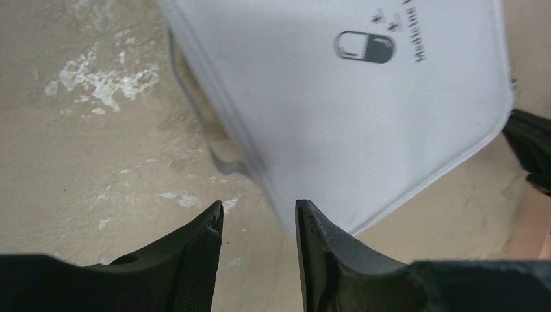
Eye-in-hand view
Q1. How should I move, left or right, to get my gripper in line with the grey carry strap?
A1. Left

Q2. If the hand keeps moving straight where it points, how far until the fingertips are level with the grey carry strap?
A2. About 3.7 inches

